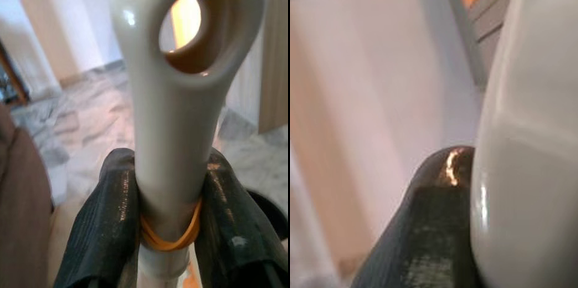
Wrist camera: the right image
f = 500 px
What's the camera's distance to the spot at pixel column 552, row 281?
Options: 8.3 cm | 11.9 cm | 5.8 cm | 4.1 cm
5.8 cm
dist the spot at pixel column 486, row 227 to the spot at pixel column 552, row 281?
1.0 cm.
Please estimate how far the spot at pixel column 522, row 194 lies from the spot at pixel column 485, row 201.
0.5 cm.
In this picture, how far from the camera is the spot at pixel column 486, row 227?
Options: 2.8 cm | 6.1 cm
6.1 cm
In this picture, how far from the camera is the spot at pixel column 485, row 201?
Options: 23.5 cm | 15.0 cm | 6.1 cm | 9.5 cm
6.1 cm
